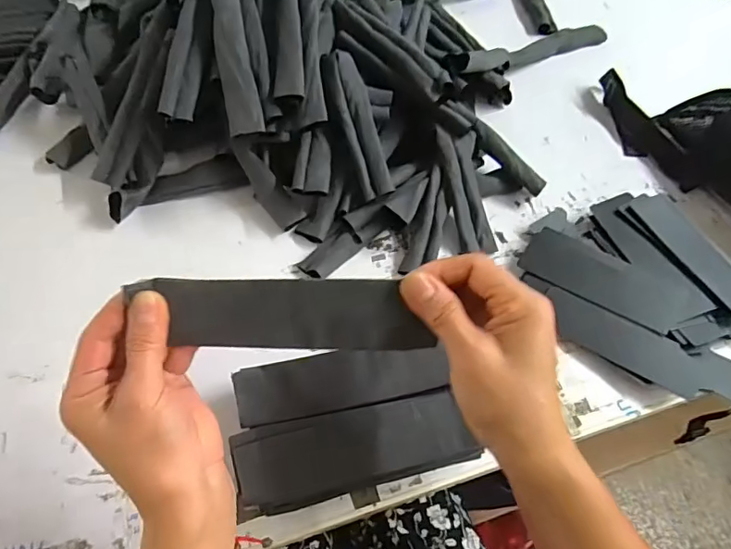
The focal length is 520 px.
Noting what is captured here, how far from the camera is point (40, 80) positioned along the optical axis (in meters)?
0.633

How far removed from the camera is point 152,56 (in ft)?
1.885

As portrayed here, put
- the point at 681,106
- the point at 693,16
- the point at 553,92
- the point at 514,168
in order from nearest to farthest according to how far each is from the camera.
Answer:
the point at 514,168 → the point at 681,106 → the point at 553,92 → the point at 693,16

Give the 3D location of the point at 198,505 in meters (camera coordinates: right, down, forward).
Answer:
(-0.093, 0.129, 0.282)

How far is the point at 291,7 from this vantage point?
552mm

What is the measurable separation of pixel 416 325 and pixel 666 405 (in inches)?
11.52

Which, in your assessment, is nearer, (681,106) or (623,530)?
(623,530)

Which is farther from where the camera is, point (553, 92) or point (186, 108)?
point (553, 92)

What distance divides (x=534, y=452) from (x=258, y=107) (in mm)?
411

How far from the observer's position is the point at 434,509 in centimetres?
54.7

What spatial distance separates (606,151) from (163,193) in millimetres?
545

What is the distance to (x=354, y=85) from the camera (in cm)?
55.3

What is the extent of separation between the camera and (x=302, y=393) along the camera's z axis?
1.278ft

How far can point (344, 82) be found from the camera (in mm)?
554

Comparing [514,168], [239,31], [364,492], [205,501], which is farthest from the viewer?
[514,168]

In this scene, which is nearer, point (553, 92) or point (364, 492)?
point (364, 492)

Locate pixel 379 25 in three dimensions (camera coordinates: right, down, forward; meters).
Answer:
(0.016, -0.283, 0.599)

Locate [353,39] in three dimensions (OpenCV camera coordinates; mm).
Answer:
(-13, -264, 591)

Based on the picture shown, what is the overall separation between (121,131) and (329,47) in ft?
0.830

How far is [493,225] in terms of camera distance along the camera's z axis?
1.907ft

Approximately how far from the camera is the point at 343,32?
597mm

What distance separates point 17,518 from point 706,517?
130.8 cm

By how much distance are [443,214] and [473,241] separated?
0.043m
